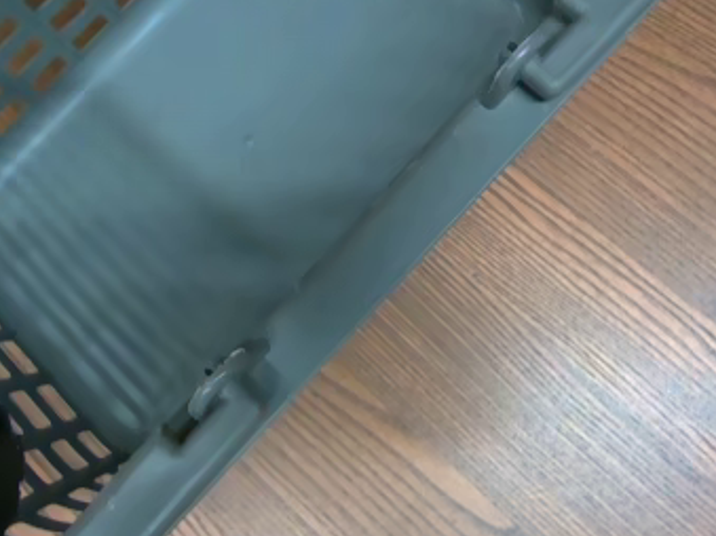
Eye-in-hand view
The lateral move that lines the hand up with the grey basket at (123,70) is 15.5 cm left.
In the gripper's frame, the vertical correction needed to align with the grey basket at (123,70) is 4.7 cm down.
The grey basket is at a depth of 45.0 cm.
